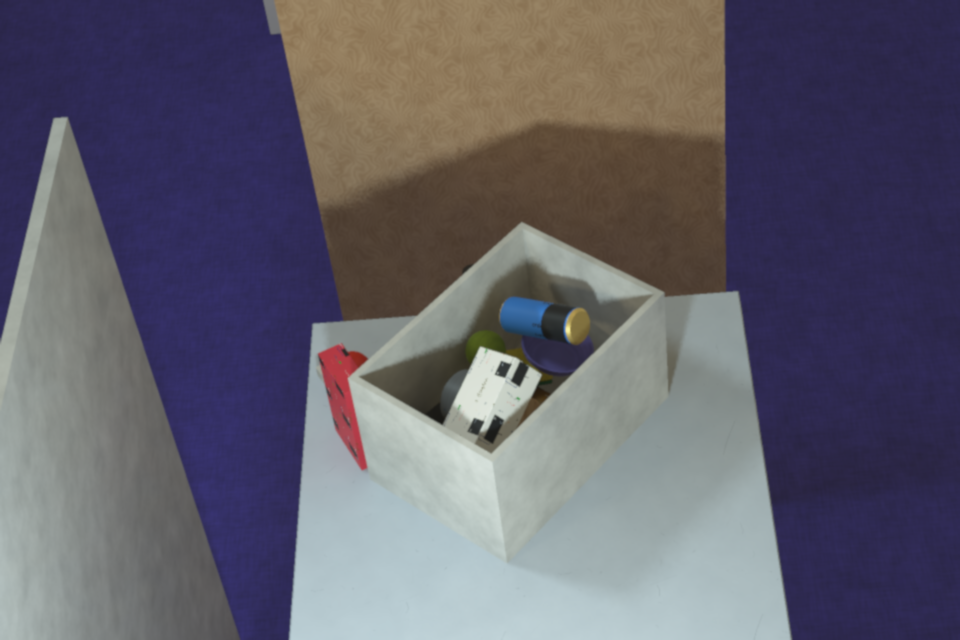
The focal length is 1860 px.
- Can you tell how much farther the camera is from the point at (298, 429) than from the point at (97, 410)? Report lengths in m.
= 1.36
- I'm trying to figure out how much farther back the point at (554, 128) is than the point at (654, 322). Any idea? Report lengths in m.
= 0.44
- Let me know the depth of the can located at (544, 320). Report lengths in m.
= 2.65
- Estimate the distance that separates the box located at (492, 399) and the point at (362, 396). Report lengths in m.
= 0.19
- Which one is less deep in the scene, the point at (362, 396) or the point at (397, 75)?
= point at (362, 396)
